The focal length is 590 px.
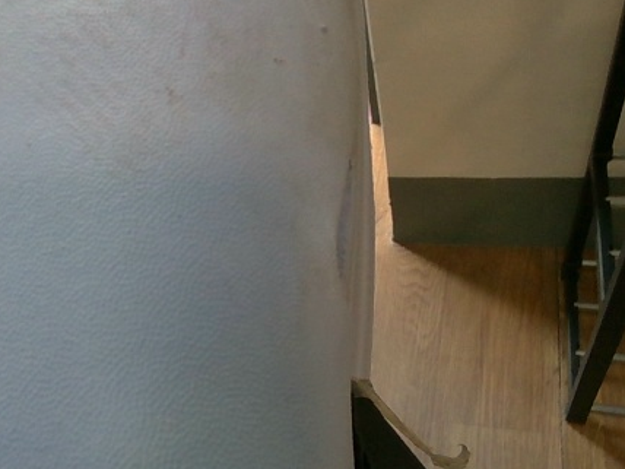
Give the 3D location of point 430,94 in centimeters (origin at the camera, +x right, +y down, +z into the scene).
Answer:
(10.6, -12.7, 55.2)

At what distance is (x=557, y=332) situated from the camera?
0.642m

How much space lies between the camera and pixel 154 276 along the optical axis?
0.203 feet

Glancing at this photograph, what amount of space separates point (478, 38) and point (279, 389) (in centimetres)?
49.3

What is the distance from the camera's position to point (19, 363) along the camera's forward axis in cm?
6.0

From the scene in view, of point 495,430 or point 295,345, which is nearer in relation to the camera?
point 295,345

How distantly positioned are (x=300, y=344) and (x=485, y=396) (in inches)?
23.16

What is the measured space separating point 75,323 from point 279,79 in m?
0.038

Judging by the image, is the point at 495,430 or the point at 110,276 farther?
the point at 495,430

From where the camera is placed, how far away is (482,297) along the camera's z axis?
0.689 m

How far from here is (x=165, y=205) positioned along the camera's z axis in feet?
0.211

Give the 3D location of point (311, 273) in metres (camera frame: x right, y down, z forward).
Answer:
(0.000, 0.005, 0.072)

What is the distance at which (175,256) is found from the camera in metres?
0.063

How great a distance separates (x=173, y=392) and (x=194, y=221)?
0.74 inches

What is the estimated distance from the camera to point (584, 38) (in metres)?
0.492

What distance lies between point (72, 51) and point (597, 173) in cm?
56.9

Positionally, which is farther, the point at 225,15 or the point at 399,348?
the point at 399,348

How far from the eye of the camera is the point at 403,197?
0.656 meters

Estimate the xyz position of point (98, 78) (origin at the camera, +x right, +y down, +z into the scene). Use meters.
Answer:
(-0.026, -0.019, 0.069)

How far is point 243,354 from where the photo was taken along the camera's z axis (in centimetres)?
6.3
